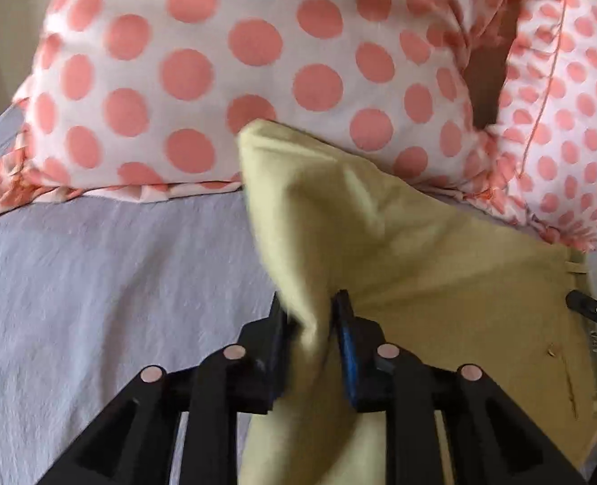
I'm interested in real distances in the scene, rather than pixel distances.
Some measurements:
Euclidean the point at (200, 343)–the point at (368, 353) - 3.1 inches
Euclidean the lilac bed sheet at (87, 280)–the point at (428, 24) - 11.1 inches
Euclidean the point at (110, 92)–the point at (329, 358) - 6.7 inches
